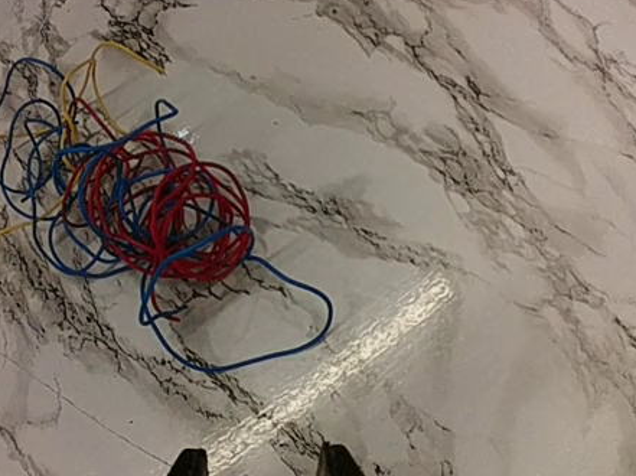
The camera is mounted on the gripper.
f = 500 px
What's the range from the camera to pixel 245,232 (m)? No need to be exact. Around 0.22 m
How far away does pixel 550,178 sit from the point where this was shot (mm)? Around 240 mm
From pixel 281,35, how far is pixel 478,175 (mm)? Around 138 mm
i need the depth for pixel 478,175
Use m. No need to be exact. Around 0.24 m
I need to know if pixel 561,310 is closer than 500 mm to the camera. Yep
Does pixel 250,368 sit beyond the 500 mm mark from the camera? Nope
